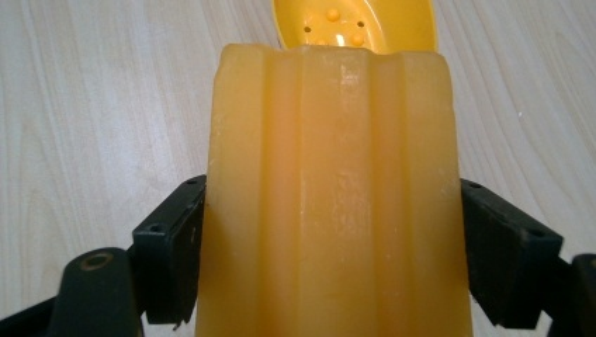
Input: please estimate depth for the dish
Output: 19.1 centimetres.
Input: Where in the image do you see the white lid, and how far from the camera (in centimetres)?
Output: No white lid visible.
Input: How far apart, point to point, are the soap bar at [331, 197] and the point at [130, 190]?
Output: 14.9 centimetres.
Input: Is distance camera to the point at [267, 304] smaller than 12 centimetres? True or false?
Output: True.
